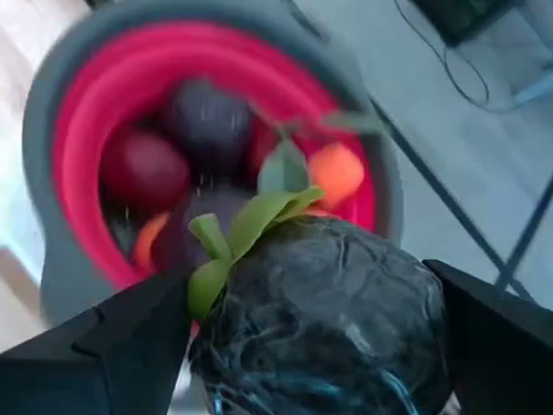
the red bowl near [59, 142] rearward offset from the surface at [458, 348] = 90 mm.
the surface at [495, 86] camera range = 2493 mm.
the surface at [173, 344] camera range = 87 mm.
